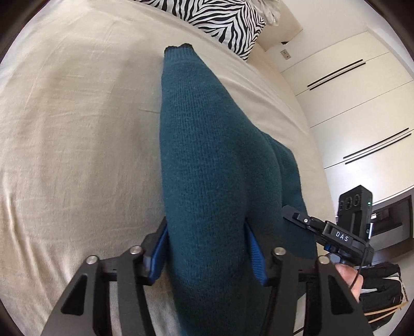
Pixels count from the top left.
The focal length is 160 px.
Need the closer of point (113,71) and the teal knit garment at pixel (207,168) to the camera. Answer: teal knit garment at pixel (207,168)
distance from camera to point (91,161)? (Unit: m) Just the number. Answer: 0.092
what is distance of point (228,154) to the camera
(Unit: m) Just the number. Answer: 0.099
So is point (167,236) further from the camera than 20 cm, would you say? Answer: no
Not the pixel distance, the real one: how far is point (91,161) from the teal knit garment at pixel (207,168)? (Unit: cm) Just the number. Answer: 8.3
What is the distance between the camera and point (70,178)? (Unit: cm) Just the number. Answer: 7.8
